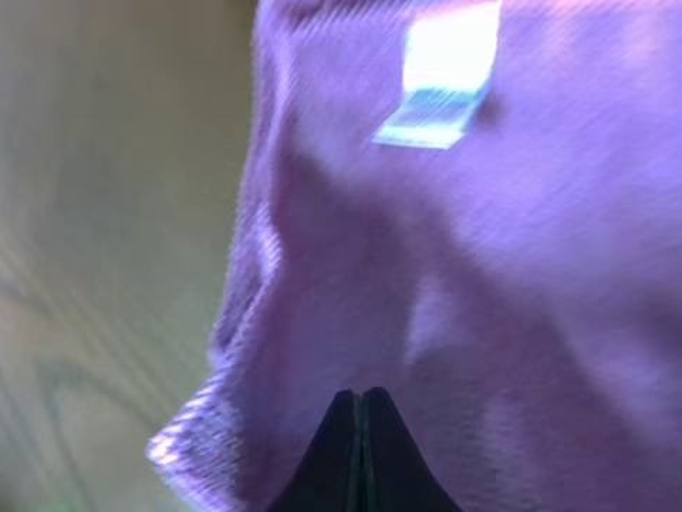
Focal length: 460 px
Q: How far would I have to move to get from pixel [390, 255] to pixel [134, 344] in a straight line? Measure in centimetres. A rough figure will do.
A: 14 cm
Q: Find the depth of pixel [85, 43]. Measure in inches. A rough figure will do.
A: 9 in
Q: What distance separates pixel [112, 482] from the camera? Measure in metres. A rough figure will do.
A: 0.22 m
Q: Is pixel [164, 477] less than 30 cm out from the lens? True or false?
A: true
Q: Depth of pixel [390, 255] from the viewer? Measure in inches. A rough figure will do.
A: 5 in
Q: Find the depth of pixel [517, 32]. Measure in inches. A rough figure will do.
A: 5 in
